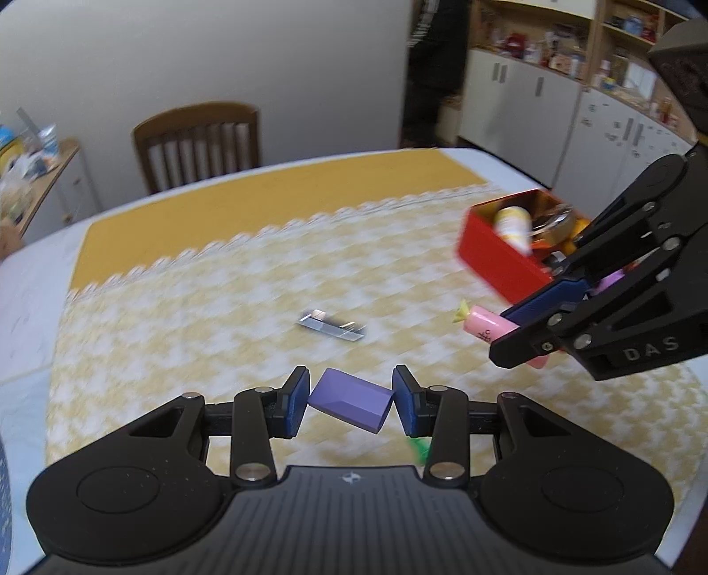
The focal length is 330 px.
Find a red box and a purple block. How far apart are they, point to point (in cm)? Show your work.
Red box: pixel (514, 274), depth ≈ 30.1 cm
Purple block: pixel (343, 396), depth ≈ 13.7 cm
Difference in the image plane ≈ 17.8 cm
Depth difference = 30.1 − 13.7 = 16.4 cm
Distance = √(difference in the image plane² + depth difference²) = √(17.8² + 16.4²) = 24.2 cm
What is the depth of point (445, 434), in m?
0.072
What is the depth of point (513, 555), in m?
0.034
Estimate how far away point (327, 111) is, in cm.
111.6
